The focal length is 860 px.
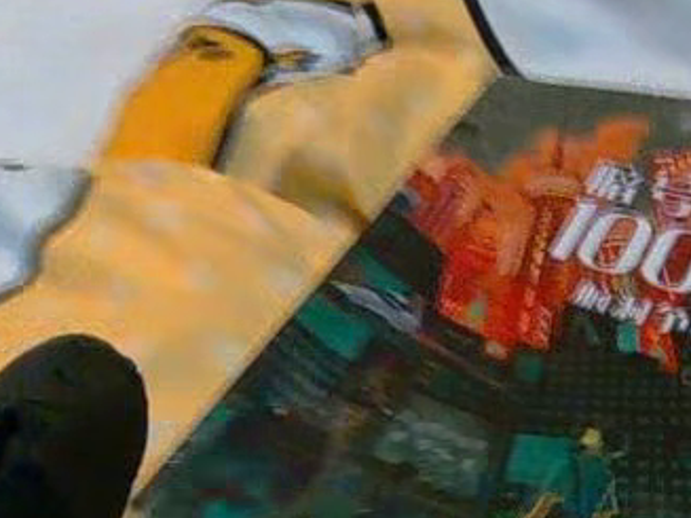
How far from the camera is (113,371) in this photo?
9.5 cm

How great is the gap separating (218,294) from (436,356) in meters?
0.063

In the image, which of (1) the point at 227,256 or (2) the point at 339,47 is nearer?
(1) the point at 227,256

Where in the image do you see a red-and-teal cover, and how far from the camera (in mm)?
(573, 426), 207 mm

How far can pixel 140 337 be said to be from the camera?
0.234 m

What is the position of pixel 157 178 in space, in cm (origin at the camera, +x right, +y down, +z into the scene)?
(-5.9, -2.5, 27.3)

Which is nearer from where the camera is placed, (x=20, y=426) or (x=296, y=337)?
(x=20, y=426)

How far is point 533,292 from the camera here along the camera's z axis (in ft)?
0.778

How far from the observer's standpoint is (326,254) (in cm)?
25.4

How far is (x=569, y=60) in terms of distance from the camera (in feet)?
1.020

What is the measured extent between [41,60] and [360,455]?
1.277 ft

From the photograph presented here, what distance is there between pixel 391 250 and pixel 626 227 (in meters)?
0.068

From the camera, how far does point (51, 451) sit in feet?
0.248

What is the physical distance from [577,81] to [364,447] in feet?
0.507

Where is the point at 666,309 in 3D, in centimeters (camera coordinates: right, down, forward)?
(8.4, 1.4, 22.4)

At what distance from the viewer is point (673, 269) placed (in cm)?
23.2

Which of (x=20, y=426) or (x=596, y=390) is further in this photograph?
(x=596, y=390)

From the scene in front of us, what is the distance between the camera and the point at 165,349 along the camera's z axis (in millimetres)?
231
